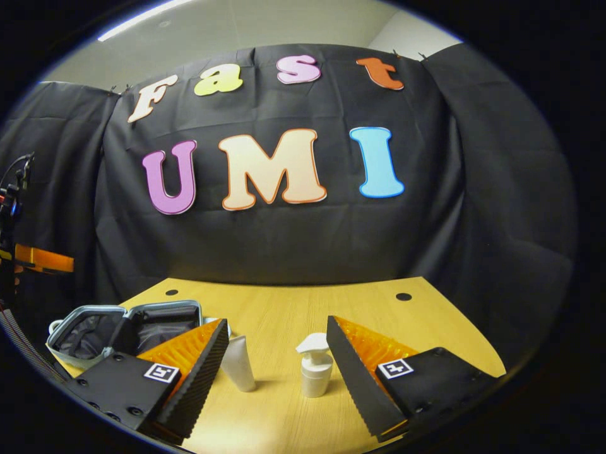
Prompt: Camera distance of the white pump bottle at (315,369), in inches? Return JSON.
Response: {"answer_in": 8.5}

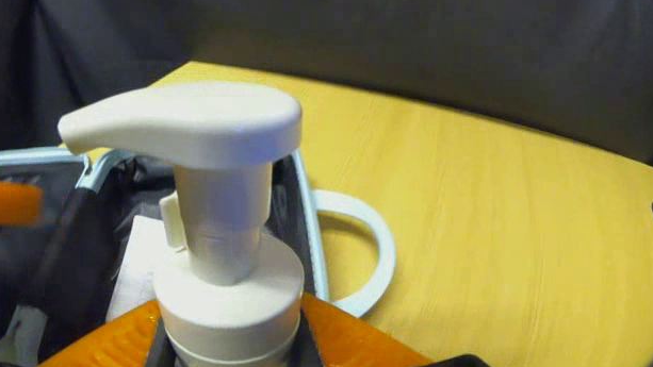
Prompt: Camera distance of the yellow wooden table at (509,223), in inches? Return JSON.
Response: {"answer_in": 15.7}

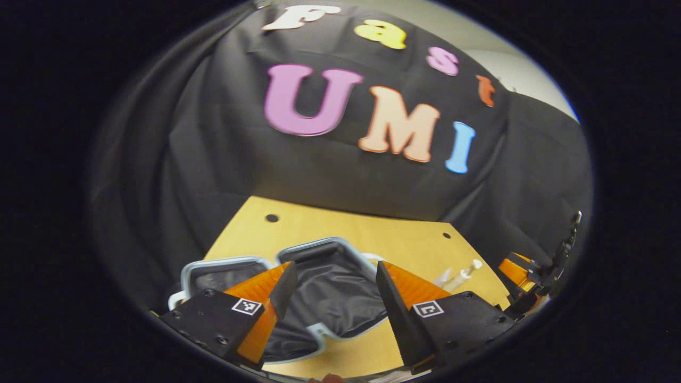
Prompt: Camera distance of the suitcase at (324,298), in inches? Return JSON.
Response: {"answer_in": 13.1}

